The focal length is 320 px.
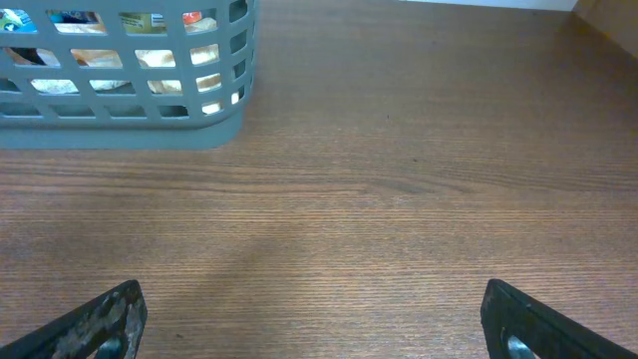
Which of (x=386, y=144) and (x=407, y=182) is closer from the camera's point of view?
(x=407, y=182)

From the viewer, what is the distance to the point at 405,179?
293 millimetres

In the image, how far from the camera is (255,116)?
332mm

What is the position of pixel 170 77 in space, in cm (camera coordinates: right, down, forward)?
(-10.4, -7.2, 23.1)

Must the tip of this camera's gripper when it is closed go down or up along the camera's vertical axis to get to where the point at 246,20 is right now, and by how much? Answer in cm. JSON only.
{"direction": "up", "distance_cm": 14.6}

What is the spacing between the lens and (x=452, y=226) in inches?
10.36

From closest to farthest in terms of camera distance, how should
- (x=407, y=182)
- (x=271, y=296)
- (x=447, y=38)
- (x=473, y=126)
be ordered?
(x=271, y=296), (x=407, y=182), (x=473, y=126), (x=447, y=38)

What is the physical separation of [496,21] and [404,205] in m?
0.464

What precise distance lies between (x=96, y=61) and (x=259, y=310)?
0.673 feet

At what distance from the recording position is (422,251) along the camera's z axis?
0.808ft

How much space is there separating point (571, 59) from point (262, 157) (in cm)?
49.5

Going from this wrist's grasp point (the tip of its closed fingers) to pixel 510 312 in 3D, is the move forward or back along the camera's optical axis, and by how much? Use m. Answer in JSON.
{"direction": "back", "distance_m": 0.018}

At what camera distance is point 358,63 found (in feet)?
1.371

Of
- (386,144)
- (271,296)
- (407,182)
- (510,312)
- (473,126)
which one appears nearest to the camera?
(510,312)

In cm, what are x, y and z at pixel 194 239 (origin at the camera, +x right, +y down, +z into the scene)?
(-8.9, 4.5, 23.7)

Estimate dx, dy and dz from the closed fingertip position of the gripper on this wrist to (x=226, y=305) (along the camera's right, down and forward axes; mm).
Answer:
(-58, 48, 114)

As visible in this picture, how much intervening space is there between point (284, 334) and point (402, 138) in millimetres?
217

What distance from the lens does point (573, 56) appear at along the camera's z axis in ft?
1.597

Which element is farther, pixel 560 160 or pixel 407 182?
pixel 560 160

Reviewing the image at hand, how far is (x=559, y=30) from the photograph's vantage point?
549mm

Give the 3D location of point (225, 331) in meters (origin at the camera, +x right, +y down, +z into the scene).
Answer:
(-0.056, 0.095, 0.199)

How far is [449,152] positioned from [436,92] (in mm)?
104

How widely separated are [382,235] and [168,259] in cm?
15.8

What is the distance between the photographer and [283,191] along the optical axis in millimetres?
272

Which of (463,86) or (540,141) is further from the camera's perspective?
(463,86)

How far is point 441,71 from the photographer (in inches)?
16.63

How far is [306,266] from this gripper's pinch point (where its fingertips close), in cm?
13.9
